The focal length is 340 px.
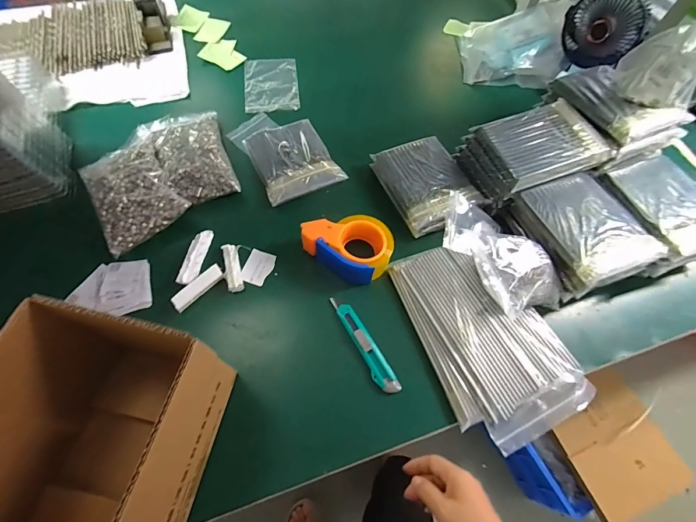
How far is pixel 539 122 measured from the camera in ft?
1.943

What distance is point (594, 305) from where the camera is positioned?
0.564m

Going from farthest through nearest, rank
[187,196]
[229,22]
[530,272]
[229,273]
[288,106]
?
[229,22] → [288,106] → [187,196] → [229,273] → [530,272]

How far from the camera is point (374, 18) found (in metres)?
0.988

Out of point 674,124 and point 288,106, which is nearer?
point 674,124

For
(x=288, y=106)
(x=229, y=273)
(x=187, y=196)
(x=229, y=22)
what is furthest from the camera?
(x=229, y=22)

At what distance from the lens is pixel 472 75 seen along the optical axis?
2.718ft

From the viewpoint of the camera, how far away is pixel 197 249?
1.871 feet

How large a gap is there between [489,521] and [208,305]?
461 mm

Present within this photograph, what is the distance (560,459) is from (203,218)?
1107 millimetres

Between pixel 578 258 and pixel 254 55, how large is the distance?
86.7 centimetres

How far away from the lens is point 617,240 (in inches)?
20.13

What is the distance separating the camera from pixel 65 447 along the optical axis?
417mm

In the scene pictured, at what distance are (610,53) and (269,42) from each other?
0.801 m

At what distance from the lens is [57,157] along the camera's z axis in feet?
2.103

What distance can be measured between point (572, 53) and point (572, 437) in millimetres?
1005

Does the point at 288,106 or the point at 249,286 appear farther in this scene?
the point at 288,106

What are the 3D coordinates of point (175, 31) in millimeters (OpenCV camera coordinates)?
(-449, -594, 870)

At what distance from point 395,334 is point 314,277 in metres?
0.166

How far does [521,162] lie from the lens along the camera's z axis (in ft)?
1.833

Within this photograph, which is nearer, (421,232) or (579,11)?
(421,232)

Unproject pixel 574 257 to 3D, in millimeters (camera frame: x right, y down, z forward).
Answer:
(336, -5, 497)

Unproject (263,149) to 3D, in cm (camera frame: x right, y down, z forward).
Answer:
(-17.5, -23.0, 69.1)
